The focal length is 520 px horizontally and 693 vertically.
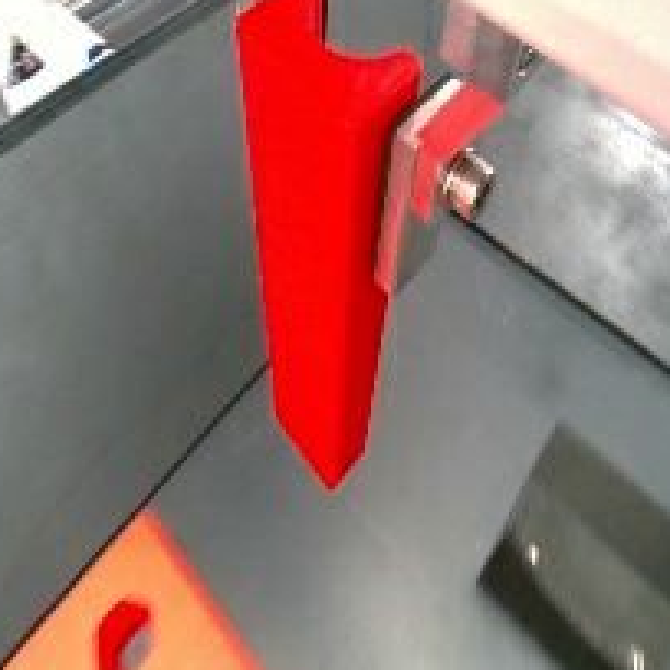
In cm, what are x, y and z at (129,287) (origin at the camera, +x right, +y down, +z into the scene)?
(-15.2, -2.7, 37.3)

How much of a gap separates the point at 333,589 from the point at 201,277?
202mm

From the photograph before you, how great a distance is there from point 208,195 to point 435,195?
32.4cm

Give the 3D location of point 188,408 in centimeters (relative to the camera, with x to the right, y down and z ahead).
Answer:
(-11.5, 4.4, 40.3)

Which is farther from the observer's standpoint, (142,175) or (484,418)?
(484,418)

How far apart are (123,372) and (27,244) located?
92 mm

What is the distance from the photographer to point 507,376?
0.455 meters

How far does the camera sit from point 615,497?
1.247 ft

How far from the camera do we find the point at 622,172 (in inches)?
18.37

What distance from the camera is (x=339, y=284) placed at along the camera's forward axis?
5.93 inches

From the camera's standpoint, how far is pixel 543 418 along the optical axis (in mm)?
438

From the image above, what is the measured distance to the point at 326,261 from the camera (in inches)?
5.87

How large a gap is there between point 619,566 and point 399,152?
1.184ft

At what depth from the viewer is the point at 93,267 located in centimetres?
35.8

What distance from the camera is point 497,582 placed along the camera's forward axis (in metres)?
0.357

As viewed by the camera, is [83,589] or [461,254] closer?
[83,589]

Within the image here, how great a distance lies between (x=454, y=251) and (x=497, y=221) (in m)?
0.046

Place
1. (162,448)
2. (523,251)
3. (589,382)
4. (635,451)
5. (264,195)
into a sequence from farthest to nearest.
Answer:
(523,251)
(589,382)
(635,451)
(162,448)
(264,195)

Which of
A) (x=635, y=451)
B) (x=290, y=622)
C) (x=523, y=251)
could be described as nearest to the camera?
(x=290, y=622)

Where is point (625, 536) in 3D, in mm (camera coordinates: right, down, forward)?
(207, 108, 379)

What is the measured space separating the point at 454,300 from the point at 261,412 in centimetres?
19.9

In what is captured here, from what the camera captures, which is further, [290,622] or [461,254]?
[461,254]

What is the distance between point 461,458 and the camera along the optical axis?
41.9 centimetres
